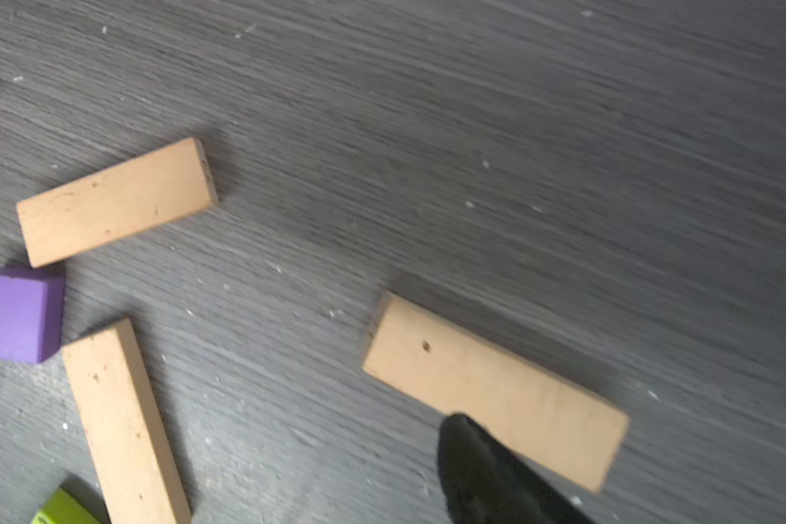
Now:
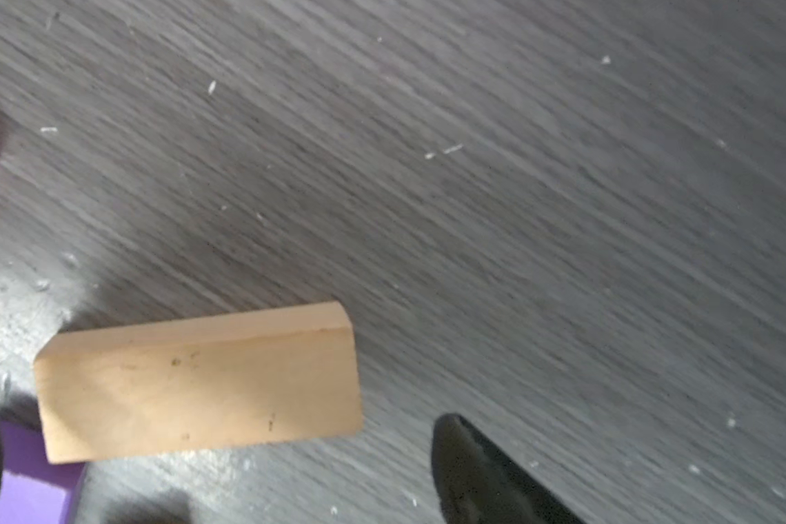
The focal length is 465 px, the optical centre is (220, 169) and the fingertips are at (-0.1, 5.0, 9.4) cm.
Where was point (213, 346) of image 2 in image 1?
[116, 171]
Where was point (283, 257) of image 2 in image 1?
[162, 121]
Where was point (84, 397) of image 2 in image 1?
[46, 219]
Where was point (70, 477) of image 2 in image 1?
[48, 279]
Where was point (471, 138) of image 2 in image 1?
[260, 18]
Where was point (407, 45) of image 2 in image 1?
out of view
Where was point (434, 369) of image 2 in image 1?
[270, 172]
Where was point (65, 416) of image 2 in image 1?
[37, 234]
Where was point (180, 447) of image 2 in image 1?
[106, 240]
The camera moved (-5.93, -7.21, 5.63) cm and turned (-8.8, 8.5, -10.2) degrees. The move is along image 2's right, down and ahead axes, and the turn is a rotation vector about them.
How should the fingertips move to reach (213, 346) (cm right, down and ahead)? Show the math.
Same point in image 1: (116, 171)
Lens distortion: small
With the camera's turn undone = (116, 171) rotated by (8.8, -8.5, 10.2) degrees = (47, 72)
Shift in y = 72 − 346 = -274 px
Pixels from centre = 72 − 169 = -97 px
Depth = (focal length × move down − pixels from centre × move ahead) / shift = (465 × (-7.21) − (-97) × 5.63) / (-274) = (-3352.65 − (-546.11)) / (-274) = -2806.54 / (-274) = 10.2 cm
Right of the camera ≈ -0.2 cm
Down from the camera ≈ 3.6 cm
From the fingertips = (right, down, depth) − fingertips = (-0.2, 3.6, 10.2) − (-0.1, 5.0, 9.4) = (-0.1, -1.4, 0.8) cm
Is that point where the fingertips would close? maybe
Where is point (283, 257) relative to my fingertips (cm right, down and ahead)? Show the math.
Same point in image 1: (162, 121)
Lens distortion: small
With the camera's turn undone = (162, 121) rotated by (8.8, -8.5, 10.2) degrees = (104, 28)
Shift in y = 28 − 257 = -229 px
Pixels from centre = 28 − 169 = -141 px
Depth = (focal length × move down − pixels from centre × move ahead) / shift = (465 × (-7.21) − (-141) × 5.63) / (-229) = (-3352.65 − (-793.83)) / (-229) = -2558.82 / (-229) = 11.2 cm
Right of the camera = (x − centre x) × depth / focal length = (283 − 220) × 11.2 / 465 = 1.5 cm
Down from the camera = (y − centre y) × depth / focal length = (257 − 169) × 11.2 / 465 = 2.1 cm
From the fingertips = (right, down, depth) − fingertips = (1.5, 2.1, 11.2) − (-0.1, 5.0, 9.4) = (1.6, -2.9, 1.8) cm
Is that point where the fingertips would close? no
